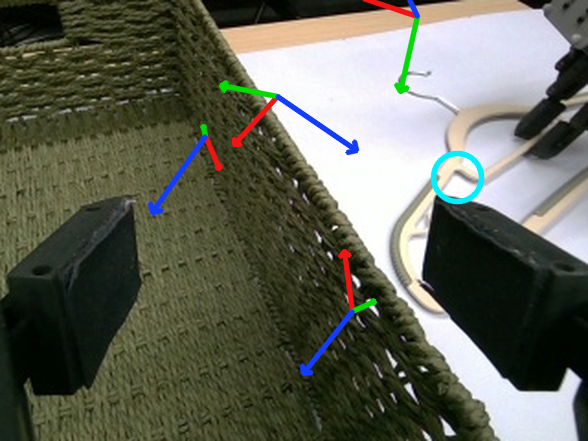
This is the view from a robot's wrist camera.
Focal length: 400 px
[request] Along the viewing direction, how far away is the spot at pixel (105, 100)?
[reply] 34.5 centimeters
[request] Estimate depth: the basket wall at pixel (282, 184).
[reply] 19.1 centimeters
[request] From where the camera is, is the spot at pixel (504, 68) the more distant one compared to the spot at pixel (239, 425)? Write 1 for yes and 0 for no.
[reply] 1
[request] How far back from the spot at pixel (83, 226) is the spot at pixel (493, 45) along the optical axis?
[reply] 45.4 centimeters
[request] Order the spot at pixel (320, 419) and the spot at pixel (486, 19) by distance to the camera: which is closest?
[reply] the spot at pixel (320, 419)
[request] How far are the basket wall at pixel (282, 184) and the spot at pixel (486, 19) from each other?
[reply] 54.9 centimeters
